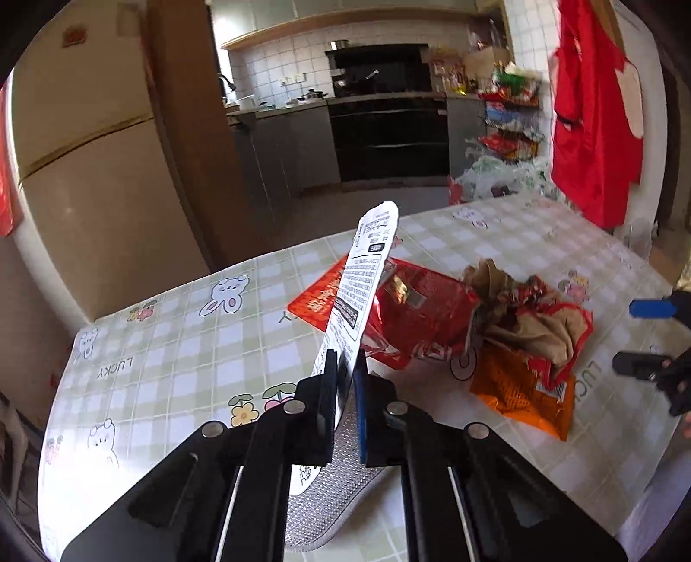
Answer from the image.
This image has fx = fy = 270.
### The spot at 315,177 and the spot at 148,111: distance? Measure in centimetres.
It comes to 167.1 cm.

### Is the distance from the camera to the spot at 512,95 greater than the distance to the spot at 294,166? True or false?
false

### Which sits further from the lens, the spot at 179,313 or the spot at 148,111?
The spot at 148,111, I'd say.

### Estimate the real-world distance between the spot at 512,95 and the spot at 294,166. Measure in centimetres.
I'd say 163.5 cm.

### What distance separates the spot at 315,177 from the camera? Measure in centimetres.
The spot at 315,177 sits about 207.1 cm away.

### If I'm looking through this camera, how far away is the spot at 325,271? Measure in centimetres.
Approximately 39.5 cm.

